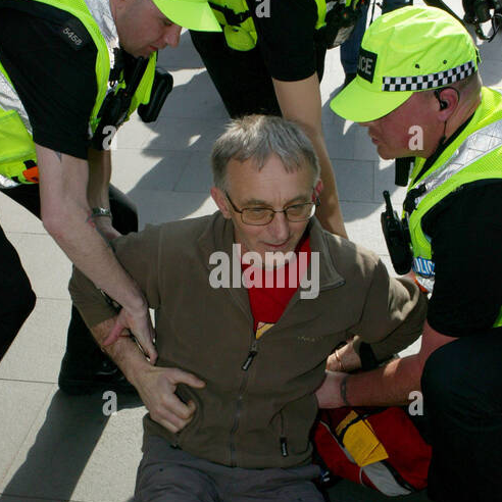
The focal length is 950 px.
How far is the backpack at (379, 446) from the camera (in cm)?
262.9
